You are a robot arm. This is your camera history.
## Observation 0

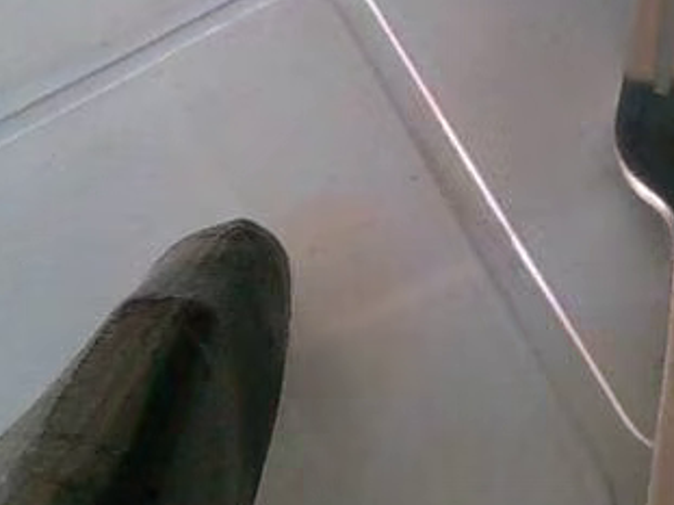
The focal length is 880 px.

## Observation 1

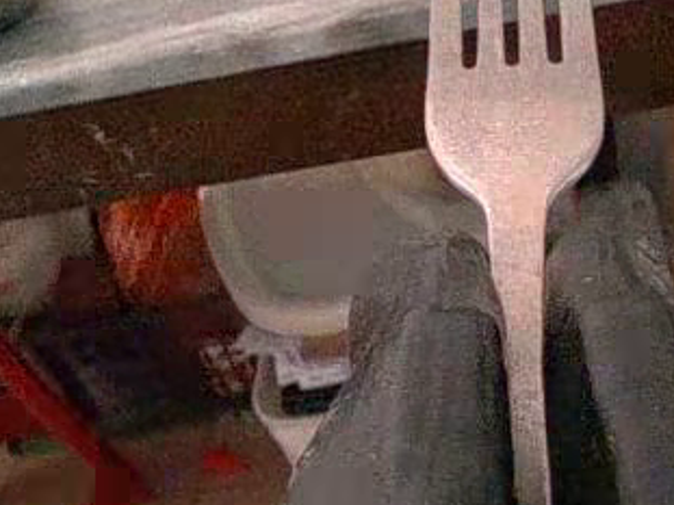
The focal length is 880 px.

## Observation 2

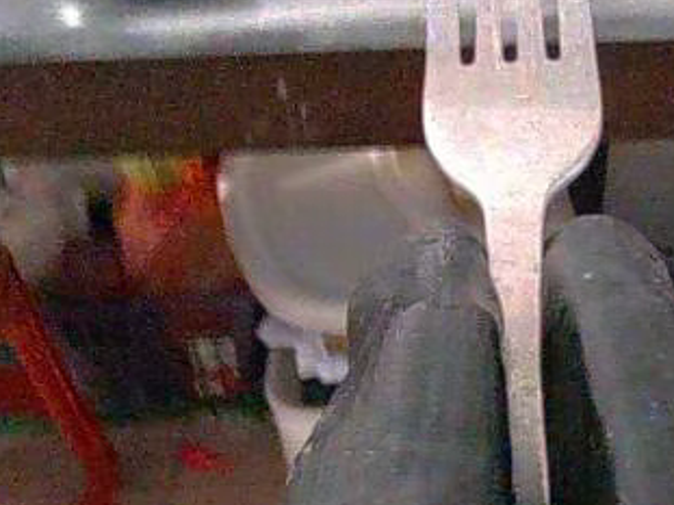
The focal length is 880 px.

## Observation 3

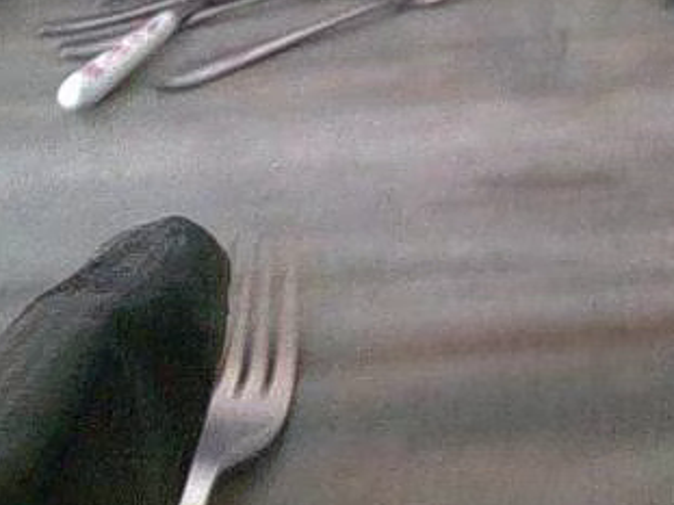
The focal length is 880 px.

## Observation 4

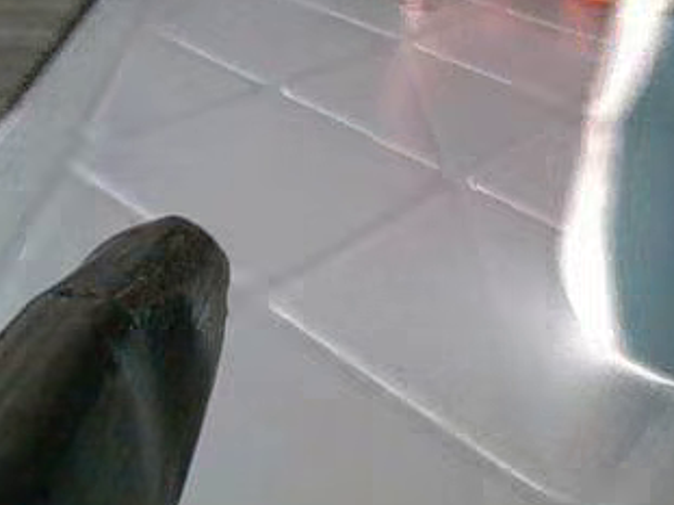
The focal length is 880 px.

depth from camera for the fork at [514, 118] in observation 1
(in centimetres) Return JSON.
{"value_cm": 10.6}

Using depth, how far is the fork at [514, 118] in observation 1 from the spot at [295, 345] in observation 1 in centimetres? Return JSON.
{"value_cm": 83.3}

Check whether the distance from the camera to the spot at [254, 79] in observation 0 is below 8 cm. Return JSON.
{"value": false}

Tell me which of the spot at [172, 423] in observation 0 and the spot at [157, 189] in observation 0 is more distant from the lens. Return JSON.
{"value": "spot at [157, 189] in observation 0"}

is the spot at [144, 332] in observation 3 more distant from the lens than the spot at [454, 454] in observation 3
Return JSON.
{"value": false}

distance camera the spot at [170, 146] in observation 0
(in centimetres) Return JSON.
{"value_cm": 12.9}

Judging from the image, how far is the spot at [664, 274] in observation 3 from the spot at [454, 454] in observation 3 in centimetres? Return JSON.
{"value_cm": 8.1}

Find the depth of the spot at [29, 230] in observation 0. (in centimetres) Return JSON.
{"value_cm": 12.6}

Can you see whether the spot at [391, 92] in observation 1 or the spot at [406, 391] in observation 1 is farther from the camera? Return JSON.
{"value": "spot at [391, 92] in observation 1"}

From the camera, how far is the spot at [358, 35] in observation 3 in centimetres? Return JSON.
{"value_cm": 37.2}

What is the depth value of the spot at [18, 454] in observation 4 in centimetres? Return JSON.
{"value_cm": 6.4}

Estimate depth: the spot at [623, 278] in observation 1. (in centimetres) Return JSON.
{"value_cm": 8.0}

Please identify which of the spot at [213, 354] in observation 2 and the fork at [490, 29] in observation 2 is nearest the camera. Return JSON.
{"value": "fork at [490, 29] in observation 2"}

